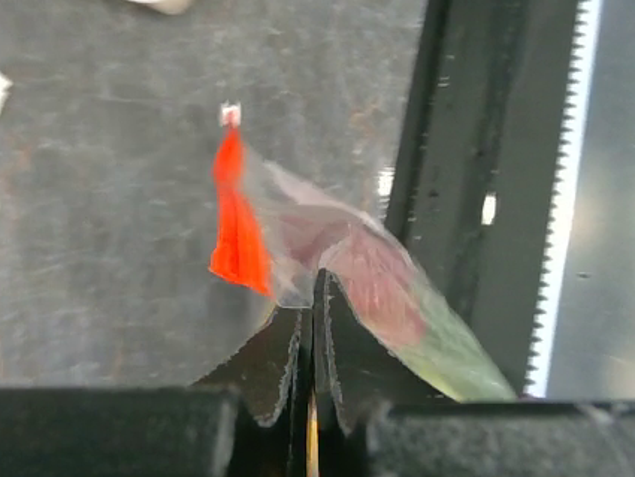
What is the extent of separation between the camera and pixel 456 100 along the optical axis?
1.583 ft

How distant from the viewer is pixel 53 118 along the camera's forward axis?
0.473m

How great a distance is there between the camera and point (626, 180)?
47.8cm

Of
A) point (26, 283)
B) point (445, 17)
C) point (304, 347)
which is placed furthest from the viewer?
point (445, 17)

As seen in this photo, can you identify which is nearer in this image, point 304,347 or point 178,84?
point 304,347

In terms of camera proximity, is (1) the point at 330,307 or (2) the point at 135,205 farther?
(2) the point at 135,205

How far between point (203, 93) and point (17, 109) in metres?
0.153

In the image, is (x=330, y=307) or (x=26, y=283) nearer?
(x=330, y=307)

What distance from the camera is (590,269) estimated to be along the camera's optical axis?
469 millimetres

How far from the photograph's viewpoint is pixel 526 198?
0.474 metres

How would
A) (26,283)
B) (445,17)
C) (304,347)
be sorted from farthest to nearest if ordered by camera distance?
(445,17), (26,283), (304,347)

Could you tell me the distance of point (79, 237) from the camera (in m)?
0.464

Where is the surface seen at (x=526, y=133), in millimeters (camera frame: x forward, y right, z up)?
(480, 173, 87)

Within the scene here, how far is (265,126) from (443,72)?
156 millimetres

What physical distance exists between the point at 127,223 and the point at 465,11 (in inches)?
13.12

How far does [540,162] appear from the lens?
1.567 ft

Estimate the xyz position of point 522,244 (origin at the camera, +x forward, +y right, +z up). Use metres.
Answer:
(0.470, 0.165, -0.005)

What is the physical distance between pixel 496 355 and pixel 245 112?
0.914ft

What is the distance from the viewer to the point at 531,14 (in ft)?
1.613

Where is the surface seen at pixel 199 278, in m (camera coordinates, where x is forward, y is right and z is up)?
(0.463, -0.093, -0.031)

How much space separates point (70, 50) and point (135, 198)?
138 mm

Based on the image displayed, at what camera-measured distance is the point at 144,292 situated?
0.461m

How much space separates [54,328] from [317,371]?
1.378 ft
